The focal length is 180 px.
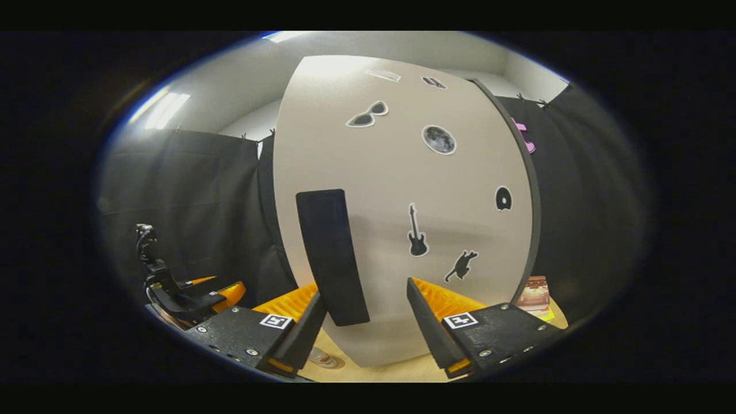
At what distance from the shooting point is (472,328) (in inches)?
2.18

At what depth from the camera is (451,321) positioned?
67 mm

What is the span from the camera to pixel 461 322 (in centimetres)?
6.3

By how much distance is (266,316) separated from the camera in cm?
6.9
